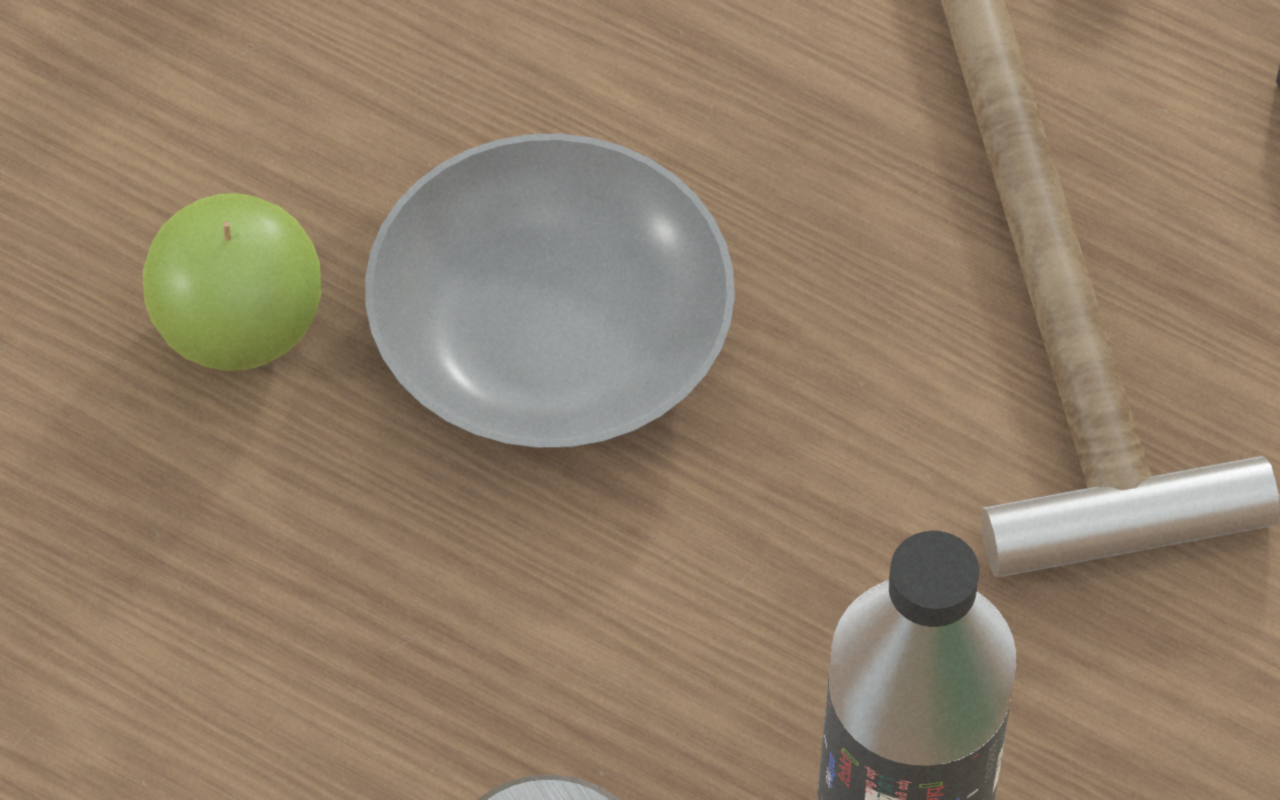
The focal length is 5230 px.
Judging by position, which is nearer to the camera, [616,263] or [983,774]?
[983,774]

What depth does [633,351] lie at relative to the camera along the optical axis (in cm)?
203.4

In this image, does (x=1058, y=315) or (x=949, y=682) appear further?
(x=1058, y=315)

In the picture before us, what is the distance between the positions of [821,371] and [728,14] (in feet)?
0.565

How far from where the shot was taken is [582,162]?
80.95 inches

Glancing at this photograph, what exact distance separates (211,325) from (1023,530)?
0.317m

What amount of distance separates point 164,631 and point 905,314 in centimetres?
31.7

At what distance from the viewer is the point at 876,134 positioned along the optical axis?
2.092m

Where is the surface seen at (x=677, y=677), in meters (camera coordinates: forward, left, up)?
(1.966, -0.014, -0.104)

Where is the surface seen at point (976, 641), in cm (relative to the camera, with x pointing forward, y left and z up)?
(178.2, -11.5, -8.2)

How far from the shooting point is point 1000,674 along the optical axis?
179.8 cm

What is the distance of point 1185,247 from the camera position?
206.7 centimetres

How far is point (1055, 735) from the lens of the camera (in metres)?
1.956

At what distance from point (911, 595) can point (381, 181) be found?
0.408 meters

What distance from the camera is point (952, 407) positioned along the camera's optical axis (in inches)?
79.85

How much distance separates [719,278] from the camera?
202.6cm
